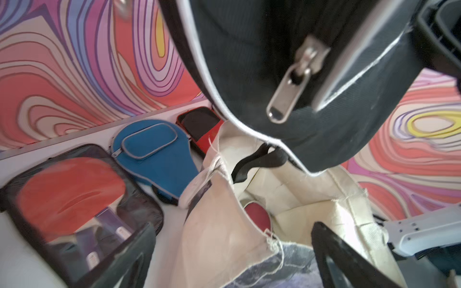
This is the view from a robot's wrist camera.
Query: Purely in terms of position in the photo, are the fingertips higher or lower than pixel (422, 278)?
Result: higher
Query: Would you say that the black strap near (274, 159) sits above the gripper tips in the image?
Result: yes
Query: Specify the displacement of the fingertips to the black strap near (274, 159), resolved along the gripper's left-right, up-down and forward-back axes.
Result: 2 inches to the right, 0 inches up, 3 inches forward
